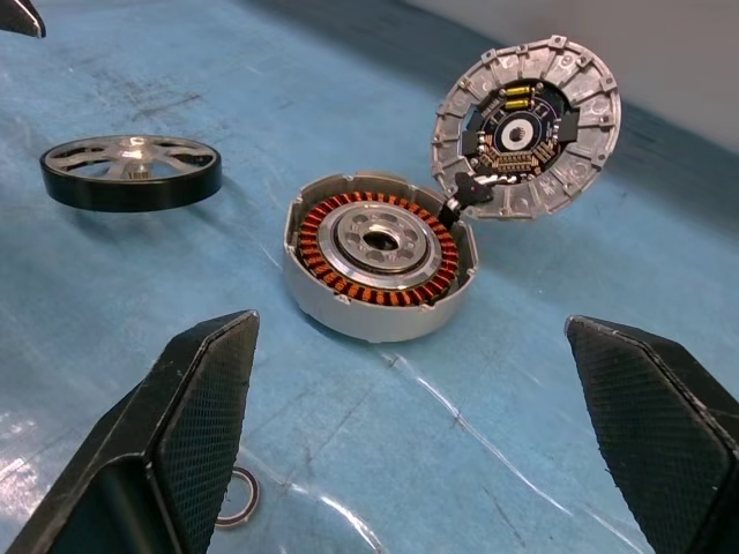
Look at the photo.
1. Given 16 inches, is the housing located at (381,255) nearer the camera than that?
Yes
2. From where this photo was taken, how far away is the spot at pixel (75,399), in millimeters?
The spot at pixel (75,399) sits about 167 millimeters away.
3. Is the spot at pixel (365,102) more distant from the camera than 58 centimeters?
No
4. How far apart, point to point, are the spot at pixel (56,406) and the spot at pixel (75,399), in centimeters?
Around 0.6 centimeters, point to point.
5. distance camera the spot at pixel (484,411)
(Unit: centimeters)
Roughly 19.3 centimeters from the viewpoint.
